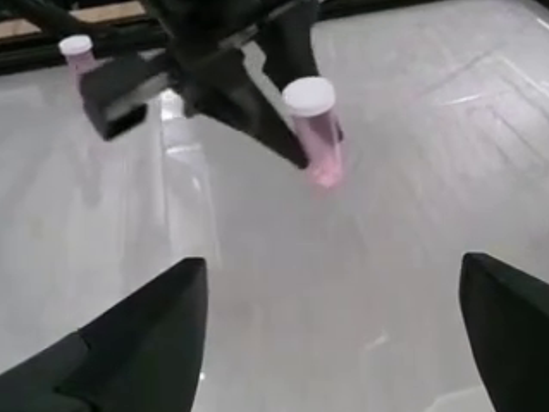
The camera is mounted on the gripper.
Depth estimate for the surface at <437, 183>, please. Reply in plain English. From where the picture was taken, the surface at <437, 183> is about 38.2 cm away.
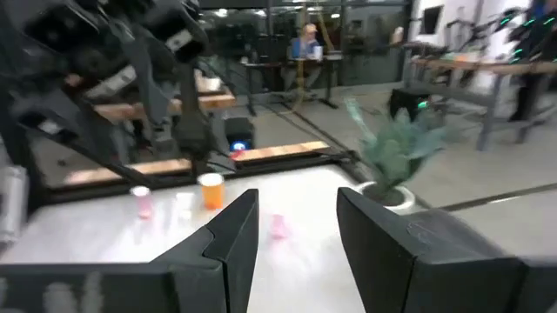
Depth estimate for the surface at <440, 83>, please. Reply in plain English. From where the picture was taken, the surface at <440, 83> is about 367.8 cm away.
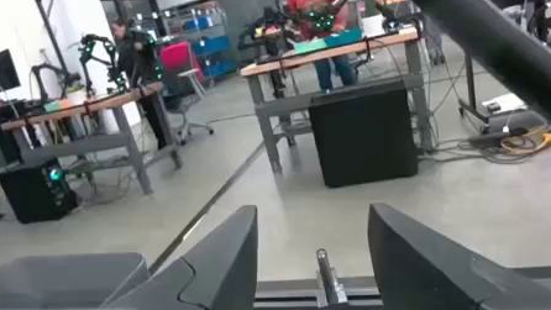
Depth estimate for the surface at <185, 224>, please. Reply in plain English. From where the picture was taken, the surface at <185, 224> is about 271.3 cm away.
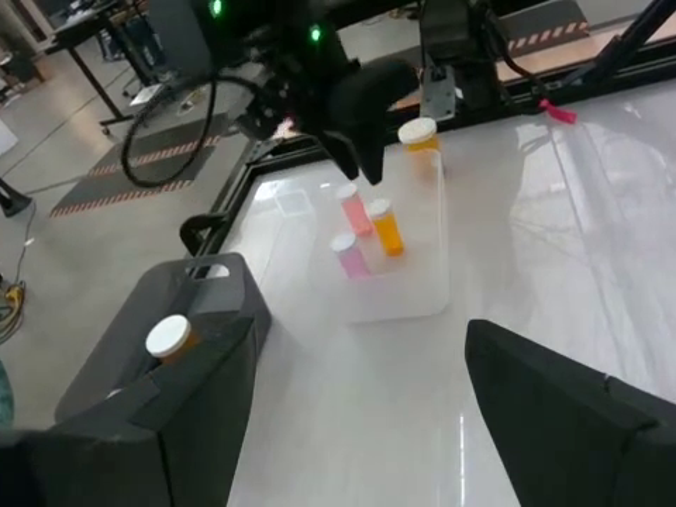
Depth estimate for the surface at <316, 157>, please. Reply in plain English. From where the picture was taken, the surface at <316, 157> is about 71.3 cm away.
